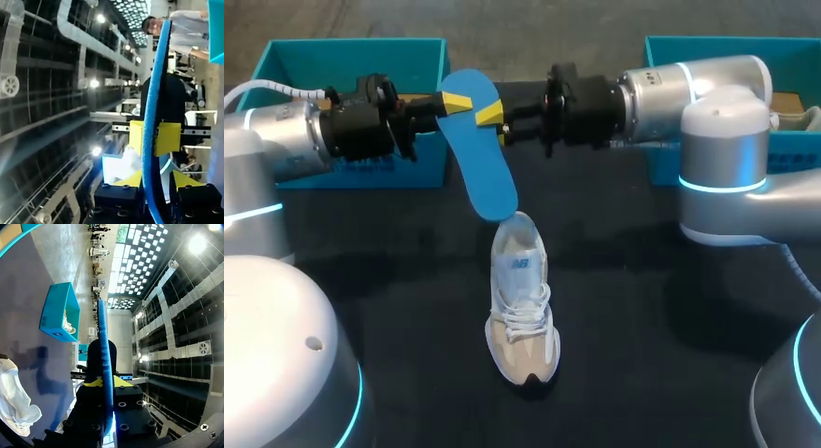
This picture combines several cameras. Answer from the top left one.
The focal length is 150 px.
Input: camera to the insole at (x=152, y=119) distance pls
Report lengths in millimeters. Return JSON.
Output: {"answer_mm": 83}
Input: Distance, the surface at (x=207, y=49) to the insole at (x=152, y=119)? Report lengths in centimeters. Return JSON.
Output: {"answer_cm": 158.6}
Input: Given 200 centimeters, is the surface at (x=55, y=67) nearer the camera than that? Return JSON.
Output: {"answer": false}
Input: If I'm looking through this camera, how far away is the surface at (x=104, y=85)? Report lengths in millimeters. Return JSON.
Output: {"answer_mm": 7112}
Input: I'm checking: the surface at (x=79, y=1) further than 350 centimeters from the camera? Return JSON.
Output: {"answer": true}
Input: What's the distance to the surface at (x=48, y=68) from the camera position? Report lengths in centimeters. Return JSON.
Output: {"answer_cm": 462.0}
